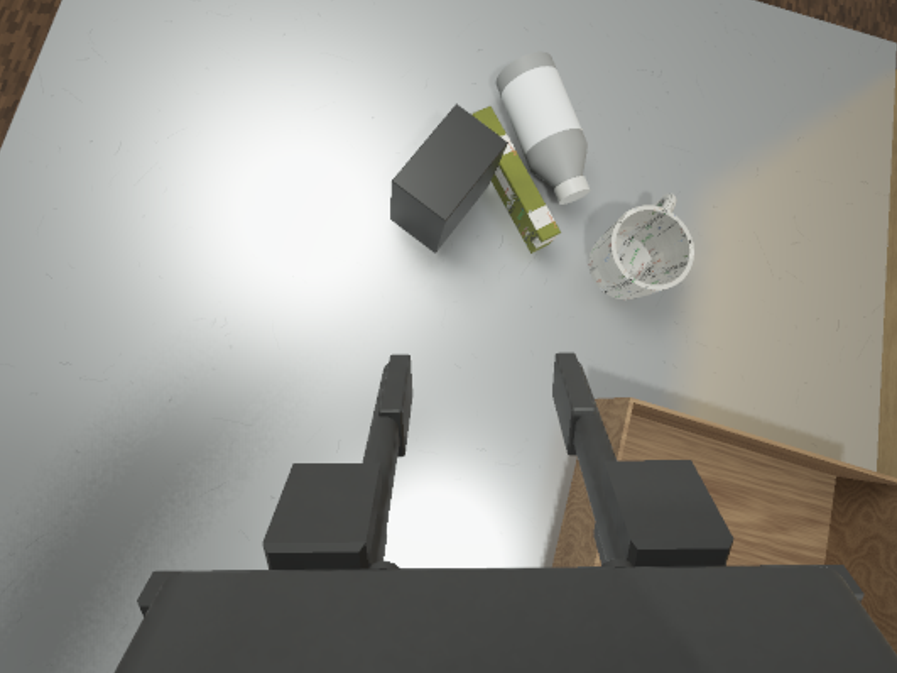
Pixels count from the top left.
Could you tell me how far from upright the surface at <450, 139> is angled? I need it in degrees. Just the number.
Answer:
90
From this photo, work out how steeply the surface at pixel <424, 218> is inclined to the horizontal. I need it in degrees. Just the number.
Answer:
90
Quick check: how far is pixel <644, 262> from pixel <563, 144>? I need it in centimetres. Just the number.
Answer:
14.1
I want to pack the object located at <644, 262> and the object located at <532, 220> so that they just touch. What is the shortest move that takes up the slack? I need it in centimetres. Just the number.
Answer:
3.9
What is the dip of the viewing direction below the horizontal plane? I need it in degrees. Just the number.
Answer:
80
